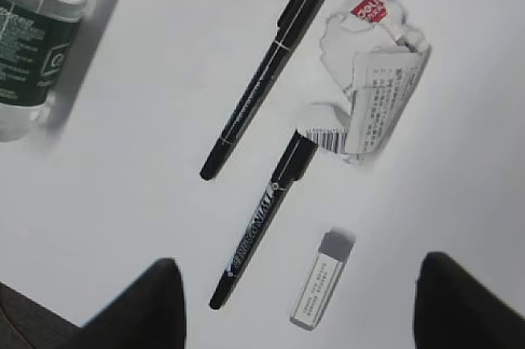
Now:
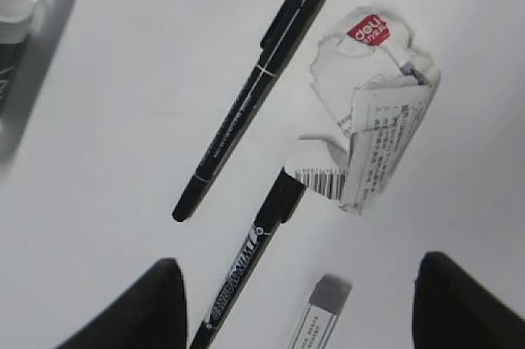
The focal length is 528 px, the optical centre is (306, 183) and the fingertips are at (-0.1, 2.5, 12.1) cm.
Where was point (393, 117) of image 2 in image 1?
[388, 79]
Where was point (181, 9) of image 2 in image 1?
out of view
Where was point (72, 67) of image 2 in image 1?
[118, 46]
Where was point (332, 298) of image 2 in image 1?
[339, 247]
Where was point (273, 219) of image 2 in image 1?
[287, 176]
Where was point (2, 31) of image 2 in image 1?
[63, 10]
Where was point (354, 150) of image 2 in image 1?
[355, 105]
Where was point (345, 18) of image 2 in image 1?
out of view
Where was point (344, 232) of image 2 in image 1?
[348, 184]
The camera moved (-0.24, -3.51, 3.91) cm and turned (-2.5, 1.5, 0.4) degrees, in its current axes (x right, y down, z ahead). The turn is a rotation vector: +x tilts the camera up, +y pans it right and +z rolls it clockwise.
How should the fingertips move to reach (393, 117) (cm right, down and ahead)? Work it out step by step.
Same point in image 1: (388, 79)
Lens distortion: small
Without the rotation = (388, 79) rotated by (2.5, -1.5, -0.4) degrees = (374, 55)
Shift in y = 55 - 117 = -62 px
Pixels from centre = 55 - 183 = -128 px
Depth = (focal length * move down - pixels from centre * move ahead) / shift = (528 * (-3.51) - (-128) * 3.91) / (-62) = (-1853.28 - (-500.48)) / (-62) = -1352.8 / (-62) = 21.8 cm
Right of the camera = (x - centre x) * depth / focal length = (393 - 306) * 21.8 / 528 = 3.6 cm
Down from the camera = (y - centre y) * depth / focal length = (117 - 183) * 21.8 / 528 = -2.7 cm
Offset = (right, down, depth) - fingertips = (3.6, -2.7, 21.8) - (-0.1, 2.5, 12.1) = (3.7, -5.2, 9.7) cm
If I closed now, would that point be between the fingertips? no
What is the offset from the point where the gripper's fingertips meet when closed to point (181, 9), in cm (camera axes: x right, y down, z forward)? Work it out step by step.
Same point in image 1: out of view, so can't triangulate
Depth by eye ~ 24.7 cm
Right of the camera = (x - centre x) * depth / focal length = (181 - 306) * 24.7 / 528 = -5.8 cm
Down from the camera = (y - centre y) * depth / focal length = (9 - 183) * 24.7 / 528 = -8.1 cm
Offset = (right, down, depth) - fingertips = (-5.8, -8.1, 24.7) - (-0.1, 2.5, 12.1) = (-5.7, -10.6, 12.6) cm
If I closed now, would that point be between the fingertips? no
